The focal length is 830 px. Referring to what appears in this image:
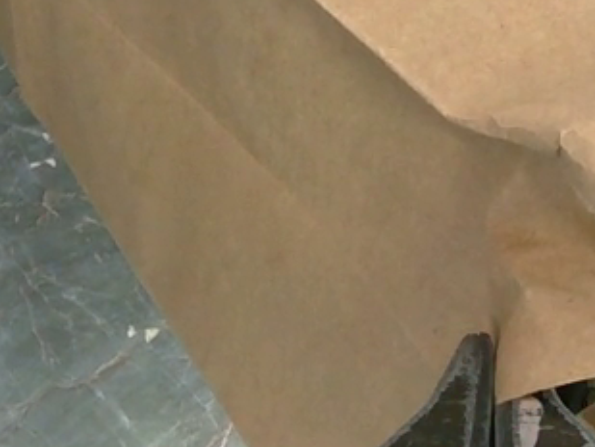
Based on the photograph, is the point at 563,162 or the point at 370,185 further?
the point at 370,185

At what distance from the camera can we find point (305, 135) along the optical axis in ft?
0.554

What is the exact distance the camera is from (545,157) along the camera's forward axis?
12.0 cm

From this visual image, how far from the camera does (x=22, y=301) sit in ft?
1.158

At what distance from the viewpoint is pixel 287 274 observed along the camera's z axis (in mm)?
188

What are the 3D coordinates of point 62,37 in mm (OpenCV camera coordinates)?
(-70, -57, 284)

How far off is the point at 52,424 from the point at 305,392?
0.191 meters

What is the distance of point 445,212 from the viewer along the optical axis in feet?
0.452

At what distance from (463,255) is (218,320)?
10.4cm

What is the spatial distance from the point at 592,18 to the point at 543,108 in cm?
3.1

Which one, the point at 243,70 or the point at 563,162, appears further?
the point at 243,70

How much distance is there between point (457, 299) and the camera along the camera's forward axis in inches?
5.45

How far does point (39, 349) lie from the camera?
0.353 meters

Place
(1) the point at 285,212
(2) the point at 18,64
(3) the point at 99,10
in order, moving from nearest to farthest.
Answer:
(1) the point at 285,212, (3) the point at 99,10, (2) the point at 18,64

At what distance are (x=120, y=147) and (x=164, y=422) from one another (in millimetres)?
149

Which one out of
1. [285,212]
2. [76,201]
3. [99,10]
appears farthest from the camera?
[76,201]

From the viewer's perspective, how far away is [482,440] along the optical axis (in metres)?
0.096

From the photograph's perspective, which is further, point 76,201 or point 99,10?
point 76,201

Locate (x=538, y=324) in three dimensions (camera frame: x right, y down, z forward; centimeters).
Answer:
(3.5, 1.5, 11.7)

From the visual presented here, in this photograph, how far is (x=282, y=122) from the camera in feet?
0.577

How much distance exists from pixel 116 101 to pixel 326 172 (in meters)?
0.110

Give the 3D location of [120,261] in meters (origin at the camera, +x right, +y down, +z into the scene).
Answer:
(-0.070, 0.016, 0.371)

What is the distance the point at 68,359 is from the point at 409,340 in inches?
9.18
